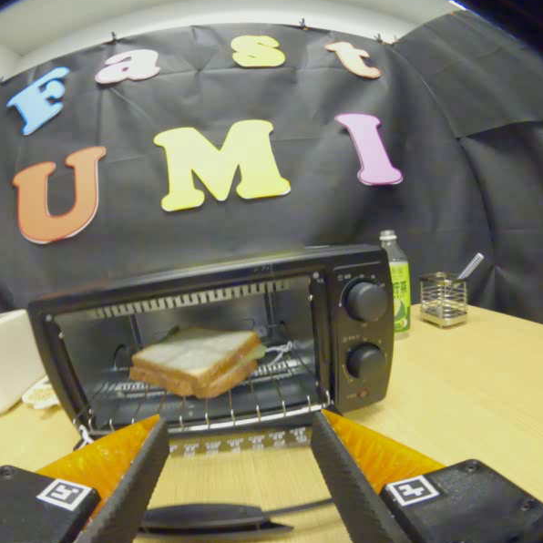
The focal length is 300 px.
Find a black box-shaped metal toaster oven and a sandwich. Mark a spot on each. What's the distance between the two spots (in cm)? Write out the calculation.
Black box-shaped metal toaster oven: pixel (307, 296), depth ≈ 24.7 cm
Sandwich: pixel (201, 360), depth ≈ 25.8 cm
Difference across the image ≈ 11.1 cm
Depth difference = 25.8 - 24.7 = 1.1 cm
Total distance = √(difference across the image² + depth difference²) = √(11.1² + 1.1²) = 11.2 cm
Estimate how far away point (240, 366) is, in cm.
26.5
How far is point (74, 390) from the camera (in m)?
0.242
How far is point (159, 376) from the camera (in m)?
0.261
